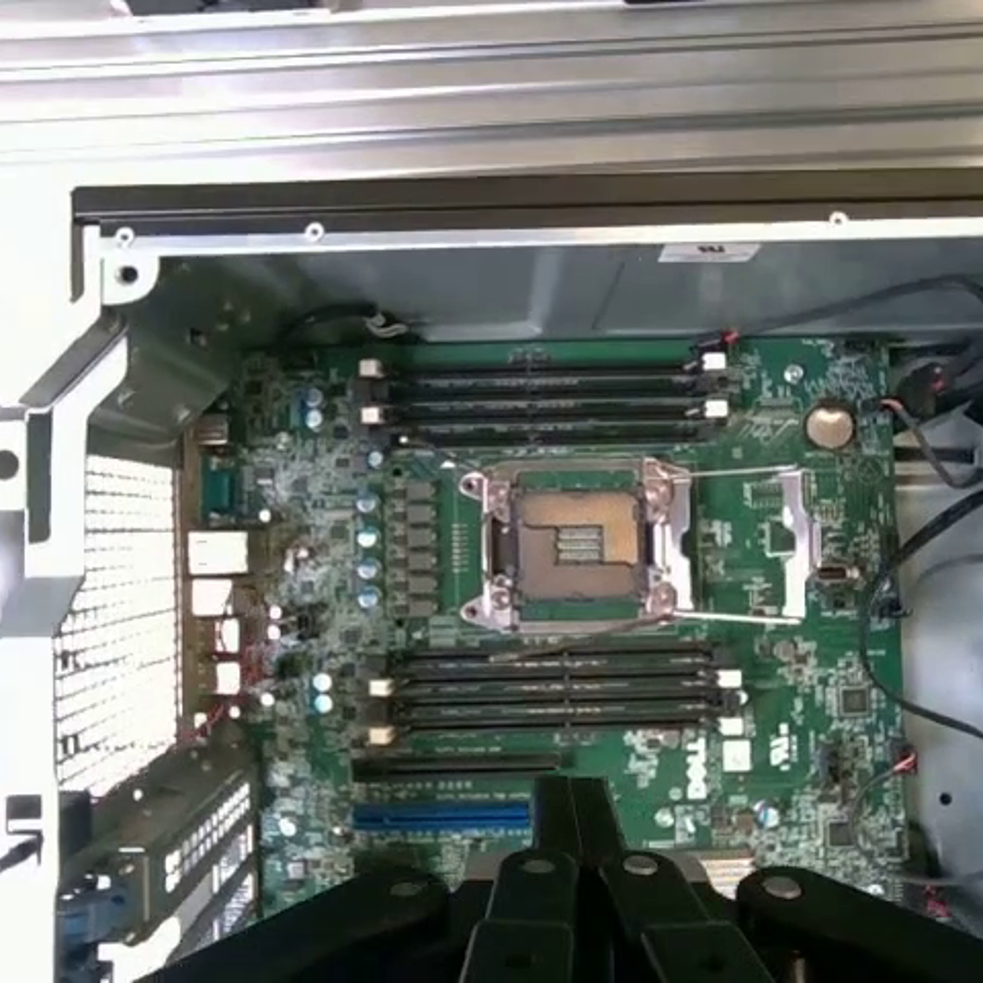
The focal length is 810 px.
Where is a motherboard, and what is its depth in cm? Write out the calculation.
Position in the image: (553, 558)
Edges: (245, 631), (855, 611)
Apparent span = √((855 − 245)² + (631 − 611)²) = 610 px
Real span ≈ 27.1 cm
Depth = focal length × real span ÷ apparent span = 810 × 27.1 ÷ 610 = 36.0 cm
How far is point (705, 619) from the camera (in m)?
0.332
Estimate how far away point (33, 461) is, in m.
0.224
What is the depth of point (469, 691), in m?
0.355
